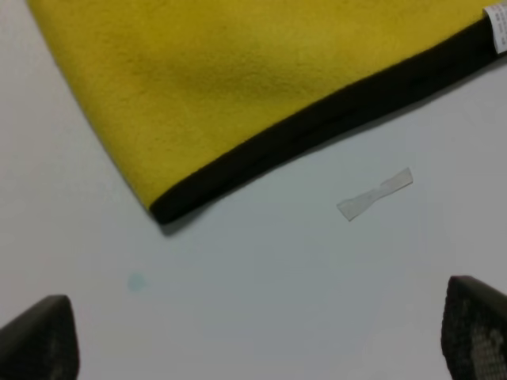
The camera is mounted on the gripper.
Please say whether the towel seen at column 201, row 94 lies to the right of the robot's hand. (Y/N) N
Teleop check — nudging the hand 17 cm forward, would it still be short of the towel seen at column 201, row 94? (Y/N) N
